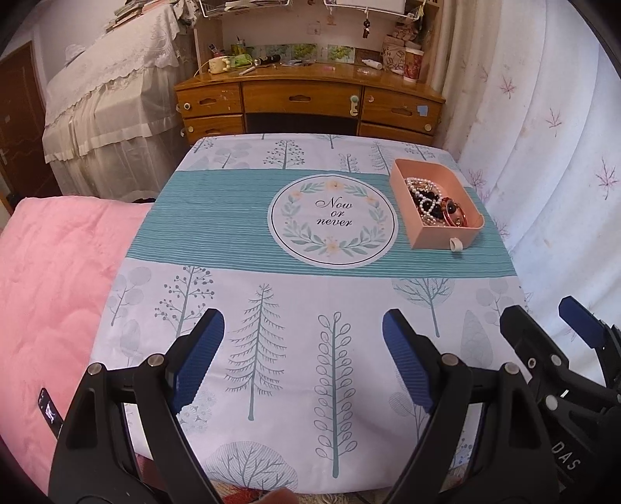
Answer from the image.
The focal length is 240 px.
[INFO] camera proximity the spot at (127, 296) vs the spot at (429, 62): The spot at (127, 296)
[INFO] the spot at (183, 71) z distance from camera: 36 inches
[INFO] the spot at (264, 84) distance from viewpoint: 32 inches
